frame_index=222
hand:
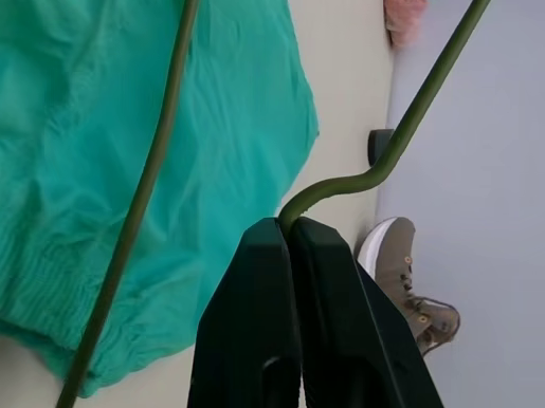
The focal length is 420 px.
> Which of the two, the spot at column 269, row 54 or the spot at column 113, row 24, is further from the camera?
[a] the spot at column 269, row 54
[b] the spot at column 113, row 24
[a]
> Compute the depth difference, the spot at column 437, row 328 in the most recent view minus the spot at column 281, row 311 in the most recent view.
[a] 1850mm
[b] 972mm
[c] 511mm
[c]
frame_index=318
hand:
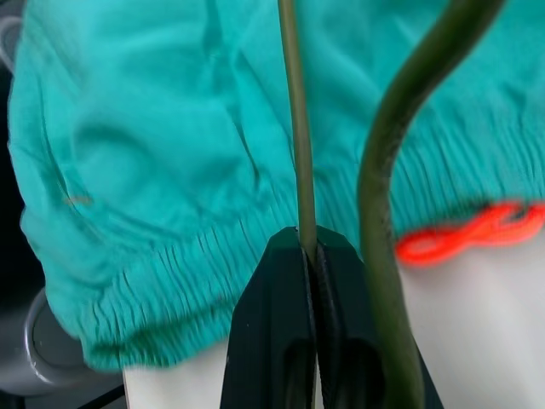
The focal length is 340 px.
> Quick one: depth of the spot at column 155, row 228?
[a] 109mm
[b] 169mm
[a]
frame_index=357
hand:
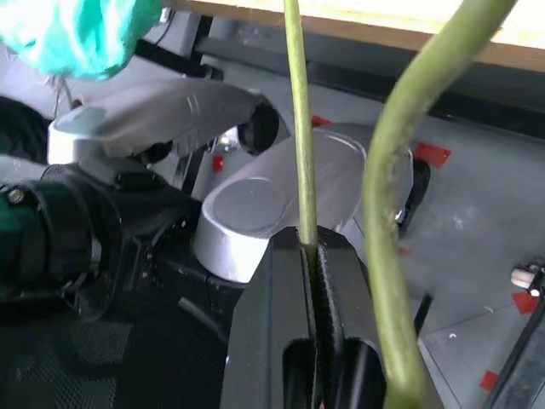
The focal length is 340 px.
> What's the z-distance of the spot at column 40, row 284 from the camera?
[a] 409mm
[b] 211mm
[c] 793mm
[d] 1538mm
[b]
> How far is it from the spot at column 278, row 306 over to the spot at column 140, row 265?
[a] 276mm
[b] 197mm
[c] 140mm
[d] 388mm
[b]
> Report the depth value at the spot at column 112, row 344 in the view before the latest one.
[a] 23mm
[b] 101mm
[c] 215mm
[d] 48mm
[b]
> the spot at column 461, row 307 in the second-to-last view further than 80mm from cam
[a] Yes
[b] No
[a]
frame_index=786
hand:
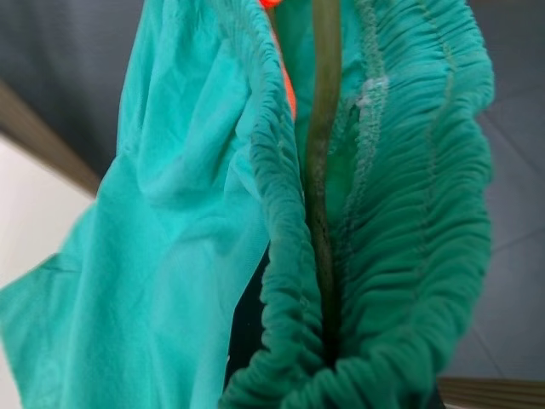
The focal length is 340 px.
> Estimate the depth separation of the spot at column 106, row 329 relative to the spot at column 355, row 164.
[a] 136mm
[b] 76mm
[b]
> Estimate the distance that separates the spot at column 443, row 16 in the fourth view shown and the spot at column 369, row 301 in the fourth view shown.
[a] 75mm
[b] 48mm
[a]
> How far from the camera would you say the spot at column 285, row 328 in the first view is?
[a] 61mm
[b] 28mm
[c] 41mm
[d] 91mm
[a]
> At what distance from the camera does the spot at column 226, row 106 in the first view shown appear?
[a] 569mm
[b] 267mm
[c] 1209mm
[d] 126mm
[b]
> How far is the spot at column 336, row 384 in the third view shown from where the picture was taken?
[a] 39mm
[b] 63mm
[b]
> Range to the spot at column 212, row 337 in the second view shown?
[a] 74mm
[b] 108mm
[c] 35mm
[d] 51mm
[b]
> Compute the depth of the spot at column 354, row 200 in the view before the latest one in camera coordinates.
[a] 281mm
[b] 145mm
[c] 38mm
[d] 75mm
[a]
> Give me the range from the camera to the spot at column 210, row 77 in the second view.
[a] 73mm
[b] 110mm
[b]
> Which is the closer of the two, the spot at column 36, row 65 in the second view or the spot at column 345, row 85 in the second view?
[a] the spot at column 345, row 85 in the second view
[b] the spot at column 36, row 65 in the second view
[a]
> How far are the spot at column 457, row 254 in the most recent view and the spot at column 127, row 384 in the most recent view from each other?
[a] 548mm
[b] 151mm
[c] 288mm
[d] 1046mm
[b]
